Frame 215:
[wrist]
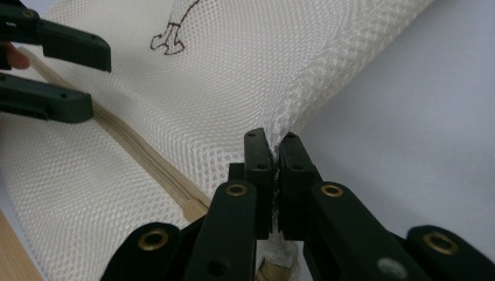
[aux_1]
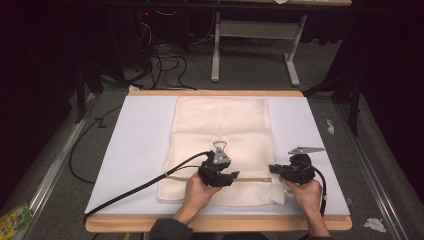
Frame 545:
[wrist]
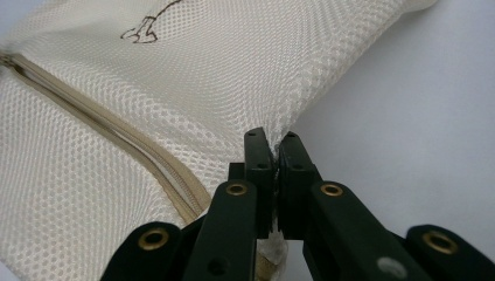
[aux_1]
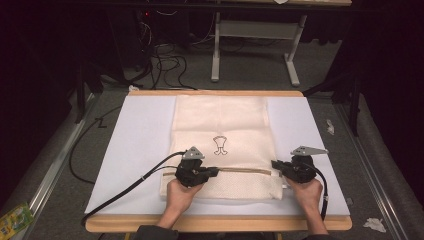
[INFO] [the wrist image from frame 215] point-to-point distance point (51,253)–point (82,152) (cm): 6.5
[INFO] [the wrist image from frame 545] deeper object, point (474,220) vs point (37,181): point (37,181)
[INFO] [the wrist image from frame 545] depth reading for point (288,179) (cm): 7.5
